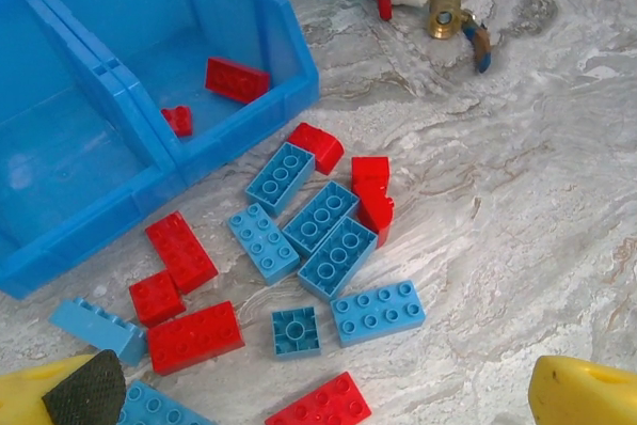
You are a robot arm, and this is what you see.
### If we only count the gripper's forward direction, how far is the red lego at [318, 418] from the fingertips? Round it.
approx. 12 centimeters

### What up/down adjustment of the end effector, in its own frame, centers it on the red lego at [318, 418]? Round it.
down by 16 centimeters

